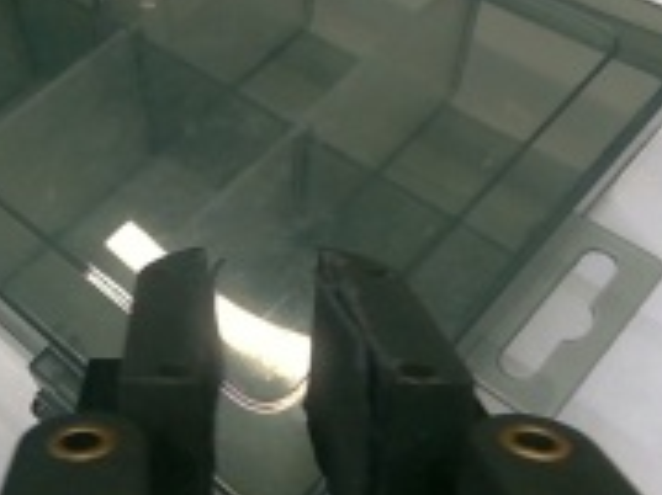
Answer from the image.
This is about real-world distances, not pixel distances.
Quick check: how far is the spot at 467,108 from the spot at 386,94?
42 millimeters
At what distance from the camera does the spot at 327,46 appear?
233 millimeters
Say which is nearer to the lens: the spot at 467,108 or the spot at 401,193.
the spot at 401,193
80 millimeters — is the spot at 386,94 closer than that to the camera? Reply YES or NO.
NO
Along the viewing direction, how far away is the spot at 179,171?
200 millimeters
